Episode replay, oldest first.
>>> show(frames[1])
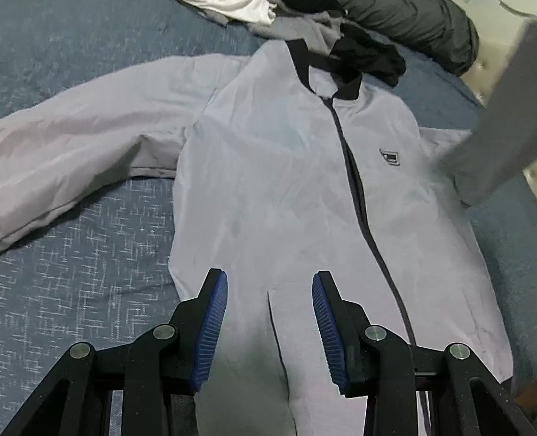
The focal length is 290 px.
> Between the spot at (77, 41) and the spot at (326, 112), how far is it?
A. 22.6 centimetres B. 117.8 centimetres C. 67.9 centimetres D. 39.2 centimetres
D.
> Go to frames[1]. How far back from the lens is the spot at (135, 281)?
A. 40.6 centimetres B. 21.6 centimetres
B.
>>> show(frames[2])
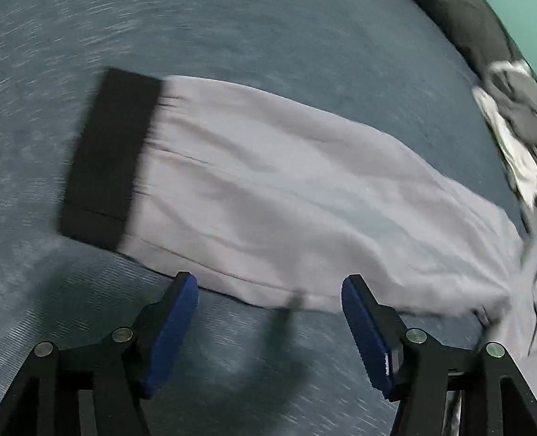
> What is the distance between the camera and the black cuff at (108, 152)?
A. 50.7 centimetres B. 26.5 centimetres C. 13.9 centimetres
C.
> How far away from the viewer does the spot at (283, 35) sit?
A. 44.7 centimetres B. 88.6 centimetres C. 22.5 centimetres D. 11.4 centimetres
C.
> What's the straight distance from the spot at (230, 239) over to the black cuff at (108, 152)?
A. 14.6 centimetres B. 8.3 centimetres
B.
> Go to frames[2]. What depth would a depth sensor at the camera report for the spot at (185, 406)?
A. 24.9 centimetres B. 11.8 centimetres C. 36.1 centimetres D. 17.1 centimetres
B.
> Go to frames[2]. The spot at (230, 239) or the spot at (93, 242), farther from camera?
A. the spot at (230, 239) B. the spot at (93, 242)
A.
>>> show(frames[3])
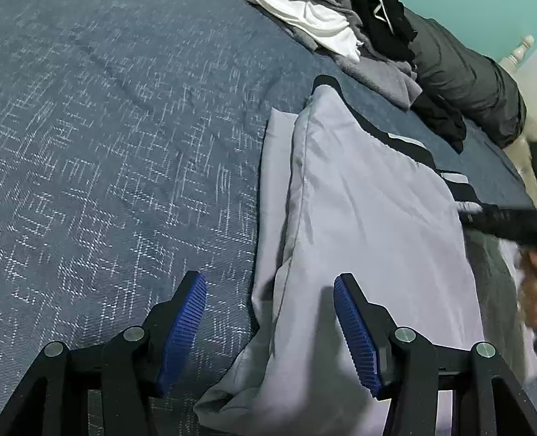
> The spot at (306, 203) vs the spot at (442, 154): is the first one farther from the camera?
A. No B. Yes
A.
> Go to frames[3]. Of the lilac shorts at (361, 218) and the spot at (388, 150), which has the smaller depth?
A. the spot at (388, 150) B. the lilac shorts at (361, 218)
B.
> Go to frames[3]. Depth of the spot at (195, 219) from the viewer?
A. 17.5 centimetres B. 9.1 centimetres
A.
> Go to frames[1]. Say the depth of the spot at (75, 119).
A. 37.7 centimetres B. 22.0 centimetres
B.
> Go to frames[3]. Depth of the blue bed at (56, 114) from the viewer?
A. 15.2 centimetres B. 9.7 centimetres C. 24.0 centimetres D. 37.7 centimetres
A.
